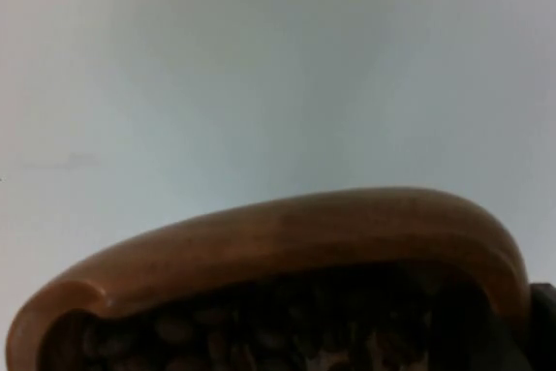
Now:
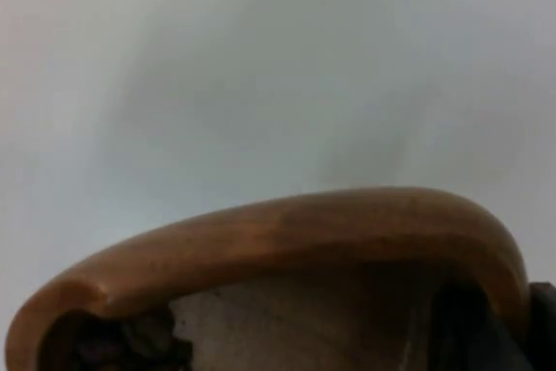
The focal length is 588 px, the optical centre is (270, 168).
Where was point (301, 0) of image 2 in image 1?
out of view
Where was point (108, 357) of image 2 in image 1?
moved
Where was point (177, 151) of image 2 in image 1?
[0, 36]
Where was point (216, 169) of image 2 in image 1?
[33, 43]
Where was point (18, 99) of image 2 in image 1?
out of view
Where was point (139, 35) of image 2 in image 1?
out of view
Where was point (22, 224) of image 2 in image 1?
out of view
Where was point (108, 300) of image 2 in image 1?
on the gripper
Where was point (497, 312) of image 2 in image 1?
on the gripper
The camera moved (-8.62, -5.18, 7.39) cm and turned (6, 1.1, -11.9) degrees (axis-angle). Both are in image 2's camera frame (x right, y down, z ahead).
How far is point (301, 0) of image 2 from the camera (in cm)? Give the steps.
In image 1: out of view, so can't triangulate
Depth by eye ≈ 21.0 cm
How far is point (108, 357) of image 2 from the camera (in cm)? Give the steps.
In image 1: it moved, so can't triangulate
Depth by eye ≈ 11.7 cm
